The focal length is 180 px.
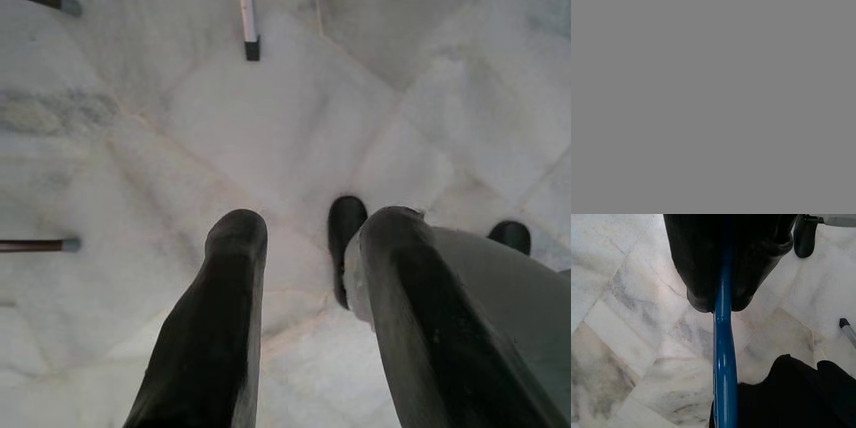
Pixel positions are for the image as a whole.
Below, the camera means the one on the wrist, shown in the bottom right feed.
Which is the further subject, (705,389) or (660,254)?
(705,389)

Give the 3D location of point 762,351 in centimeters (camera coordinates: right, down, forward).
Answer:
(18.5, 10.9, 67.1)

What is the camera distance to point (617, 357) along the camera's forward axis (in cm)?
68.3

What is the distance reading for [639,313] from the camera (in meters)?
0.654

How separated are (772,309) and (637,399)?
0.632m

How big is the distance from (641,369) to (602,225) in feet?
1.728

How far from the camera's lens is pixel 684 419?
729mm

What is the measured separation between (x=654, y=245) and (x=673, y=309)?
0.229 metres

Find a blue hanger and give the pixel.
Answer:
(724, 361)

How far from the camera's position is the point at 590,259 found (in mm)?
625

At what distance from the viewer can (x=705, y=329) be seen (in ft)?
2.167

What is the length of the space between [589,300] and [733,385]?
29.49 inches

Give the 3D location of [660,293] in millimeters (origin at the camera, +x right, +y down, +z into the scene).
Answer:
(-190, -106, 641)

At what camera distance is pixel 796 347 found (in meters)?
0.668

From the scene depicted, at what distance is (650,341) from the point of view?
0.671m

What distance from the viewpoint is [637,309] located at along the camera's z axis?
65.2cm

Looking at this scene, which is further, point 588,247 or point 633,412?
point 633,412
